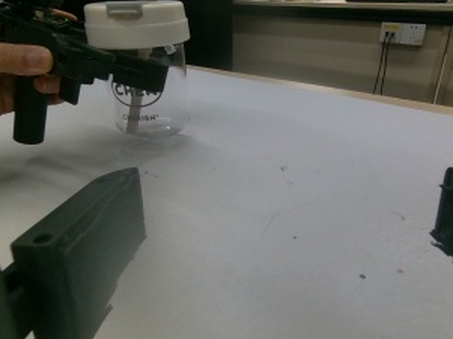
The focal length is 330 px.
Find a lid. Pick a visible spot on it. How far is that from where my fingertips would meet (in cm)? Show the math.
Where the fingertips would meet: at (285, 184), depth ≈ 11.2 cm
Lid: at (125, 24), depth ≈ 24.3 cm
Ahead = object depth - fingertip depth = 24.3 - 11.2 = 13.1 cm
Right of the fingertips ≈ -10.9 cm
Down from the fingertips ≈ -11.0 cm
Total distance = sqrt(ahead^2 + right^2 + down^2) = sqrt(13.1^2 + (-10.9)^2 + (-11.0)^2) = 20.3 cm
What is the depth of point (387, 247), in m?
0.198
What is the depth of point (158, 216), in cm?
22.7
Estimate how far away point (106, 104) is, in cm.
43.4
